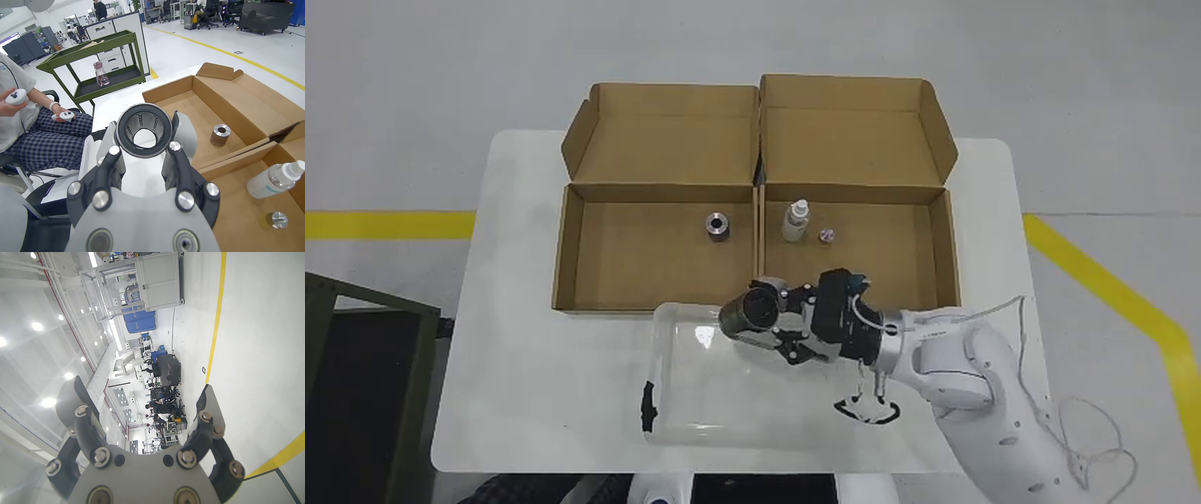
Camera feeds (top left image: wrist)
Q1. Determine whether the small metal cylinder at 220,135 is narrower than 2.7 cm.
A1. no

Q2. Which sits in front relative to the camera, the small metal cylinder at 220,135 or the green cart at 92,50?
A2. the small metal cylinder

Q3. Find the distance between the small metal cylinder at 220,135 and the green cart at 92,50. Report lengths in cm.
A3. 91.5 cm

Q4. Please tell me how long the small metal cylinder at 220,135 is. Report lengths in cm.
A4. 6.1 cm

